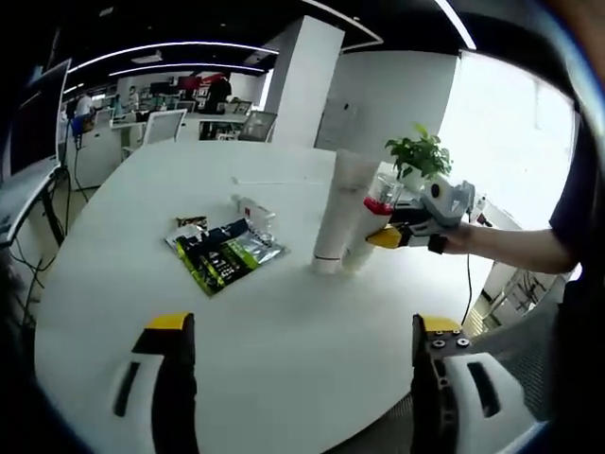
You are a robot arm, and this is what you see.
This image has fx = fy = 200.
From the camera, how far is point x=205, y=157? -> 65.5 centimeters
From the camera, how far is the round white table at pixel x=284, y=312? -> 23.3 centimeters
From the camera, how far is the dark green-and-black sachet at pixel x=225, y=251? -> 29.0 centimeters
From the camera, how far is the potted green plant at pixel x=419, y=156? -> 83.1 centimeters
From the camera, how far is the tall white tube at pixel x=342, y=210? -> 24.7 centimeters
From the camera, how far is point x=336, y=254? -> 28.7 centimeters
